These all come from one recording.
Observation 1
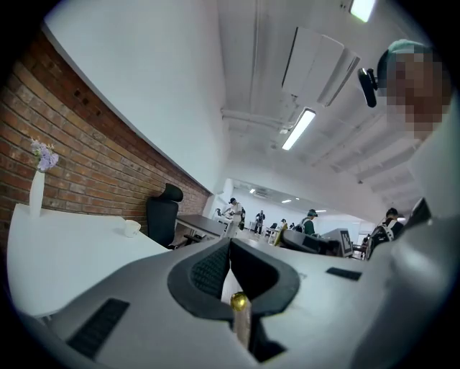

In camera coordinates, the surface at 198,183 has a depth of 212 cm.
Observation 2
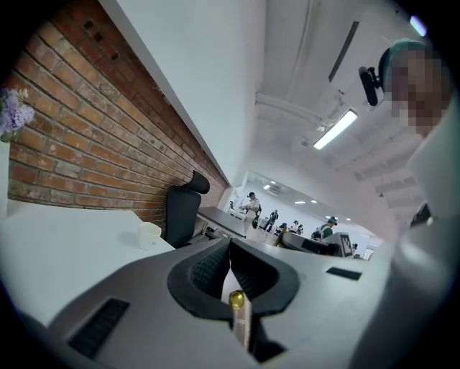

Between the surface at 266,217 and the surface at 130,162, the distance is 529 cm.
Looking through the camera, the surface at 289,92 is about 153 cm away.
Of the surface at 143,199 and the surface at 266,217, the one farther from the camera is the surface at 266,217.
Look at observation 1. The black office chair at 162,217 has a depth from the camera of 109 cm.
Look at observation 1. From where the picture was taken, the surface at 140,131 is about 61 cm away.
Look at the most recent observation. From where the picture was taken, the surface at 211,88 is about 60 cm away.
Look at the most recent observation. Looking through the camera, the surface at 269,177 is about 319 cm away.
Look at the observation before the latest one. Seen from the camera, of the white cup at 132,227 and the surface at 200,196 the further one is the surface at 200,196.
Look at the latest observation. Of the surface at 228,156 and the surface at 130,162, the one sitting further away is the surface at 228,156.
